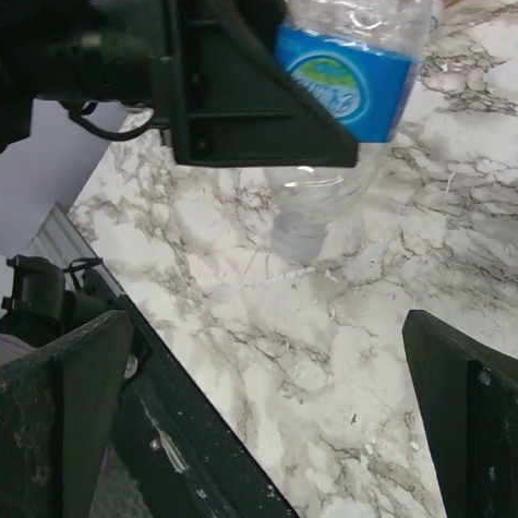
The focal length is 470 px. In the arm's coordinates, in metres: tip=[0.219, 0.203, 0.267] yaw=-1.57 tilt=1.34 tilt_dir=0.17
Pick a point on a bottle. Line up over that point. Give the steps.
Bottle: at (351, 38)
Spot straight below the gripper: (473, 399)
Error right in the image ≈ 0.028 m (measured parallel to the ground, though from here the point appears left of the landing spot)
Error up in the image ≈ 0.124 m
Image right, in the arm's axes = (cos(yaw), sin(yaw)) = (cos(-1.57), sin(-1.57)) = (0.001, -1.000)
Image up, in the arm's axes = (-sin(yaw), cos(yaw)) = (1.000, 0.001)
Move = error right × image right + error up × image up = 0.028 × (0.001, -1.000) + 0.124 × (1.000, 0.001) = (0.124, -0.028) m
Goal = tip + move = (0.219, 0.203) + (0.124, -0.028) = (0.343, 0.175) m
Distance to move = √(0.124² + (-0.028)²) = 0.127 m
Lined up before the move (within 0.02 m)? 0.127 ≥ 0.02, so no
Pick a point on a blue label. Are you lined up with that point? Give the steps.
Blue label: at (358, 76)
Spot straight below the gripper: (473, 399)
Error right in the image ≈ 0.026 m (measured parallel to the ground, though from here the point appears left of the landing spot)
Error up in the image ≈ 0.112 m
Image right, in the arm's axes = (cos(yaw), sin(yaw)) = (cos(-1.57), sin(-1.57)) = (0.001, -1.000)
Image up, in the arm's axes = (-sin(yaw), cos(yaw)) = (1.000, 0.001)
Move = error right × image right + error up × image up = 0.026 × (0.001, -1.000) + 0.112 × (1.000, 0.001) = (0.112, -0.026) m
Goal = tip + move = (0.219, 0.203) + (0.112, -0.026) = (0.331, 0.177) m
Distance to move = √(0.112² + (-0.026)²) = 0.115 m
Lined up (within 0.02 m)? 0.115 ≥ 0.02, so no
